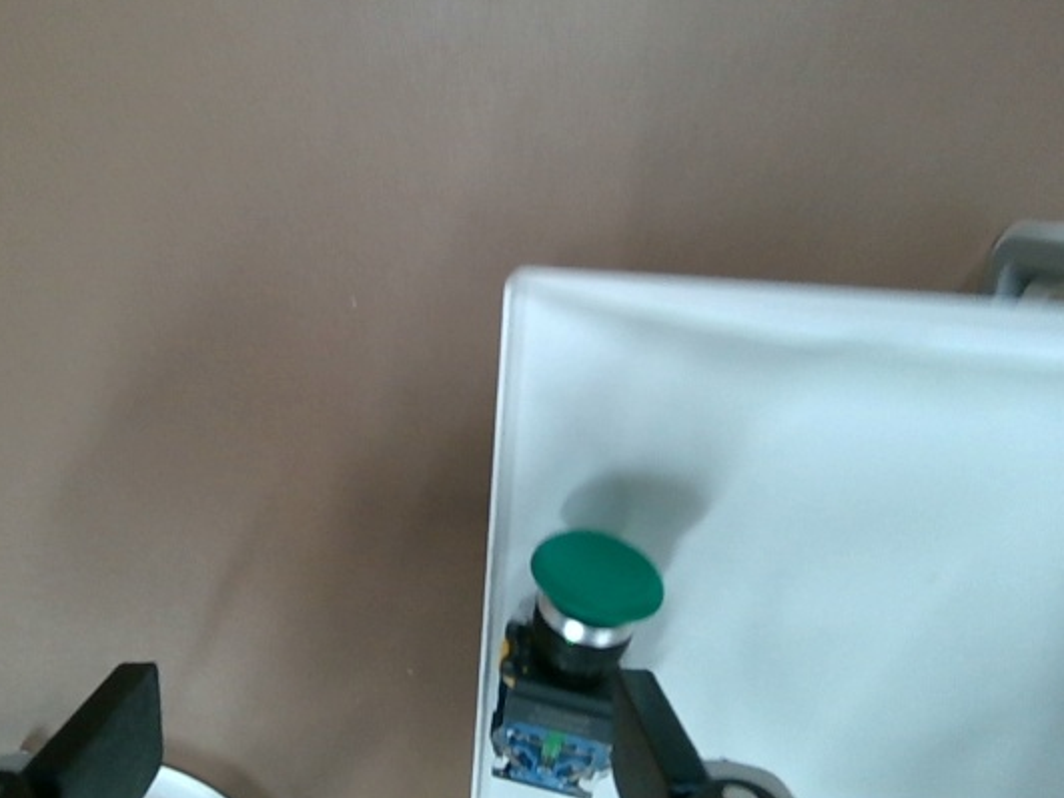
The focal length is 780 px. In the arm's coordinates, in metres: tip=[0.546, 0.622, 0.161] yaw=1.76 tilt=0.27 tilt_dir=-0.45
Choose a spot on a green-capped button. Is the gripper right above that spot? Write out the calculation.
Green-capped button: at (594, 582)
Spot straight below the gripper: (478, 420)
Gap right in the image: about 0.044 m
Gap up in the image: about -0.009 m
Image right, in the arm's axes = (cos(yaw), sin(yaw)) = (cos(1.76), sin(1.76)) = (-0.188, 0.982)
Image up, in the arm's axes = (-sin(yaw), cos(yaw)) = (-0.982, -0.188)
Move = gap right * image right + gap up * image up = 0.044 * (-0.188, 0.982) + (-0.009) * (-0.982, -0.188) = (0.001, 0.045) m
New position = tip + move = (0.546, 0.622) + (0.001, 0.045) = (0.547, 0.667) m
Distance to move = sqrt(0.001^2 + 0.045^2) = 0.045 m
Lined up (within 0.02 m)? 0.045 >= 0.02, so no
